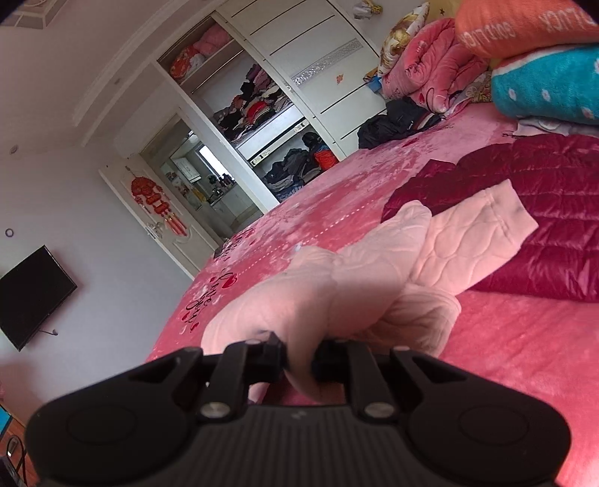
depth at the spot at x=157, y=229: 2.51 m
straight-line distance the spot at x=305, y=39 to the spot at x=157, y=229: 2.28 m
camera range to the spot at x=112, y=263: 1.97 m
